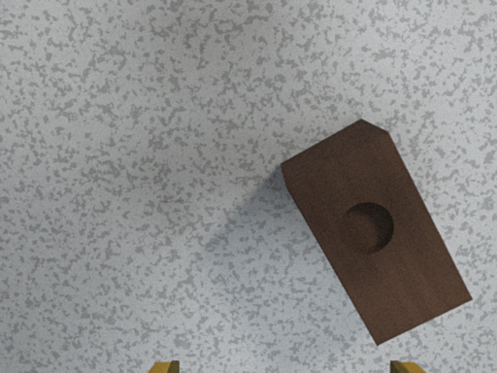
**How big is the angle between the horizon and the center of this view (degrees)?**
76°

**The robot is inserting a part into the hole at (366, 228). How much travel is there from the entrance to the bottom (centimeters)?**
0.5 centimetres

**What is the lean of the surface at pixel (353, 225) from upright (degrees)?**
90°

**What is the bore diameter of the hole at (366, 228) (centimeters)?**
2.0 centimetres

